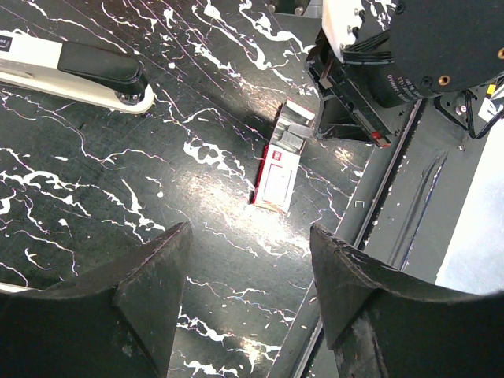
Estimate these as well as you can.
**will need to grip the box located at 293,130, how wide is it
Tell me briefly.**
4.1 centimeters

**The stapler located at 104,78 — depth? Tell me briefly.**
Around 24.7 centimeters.

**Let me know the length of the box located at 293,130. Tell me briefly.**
Around 12.4 centimeters, longest side.

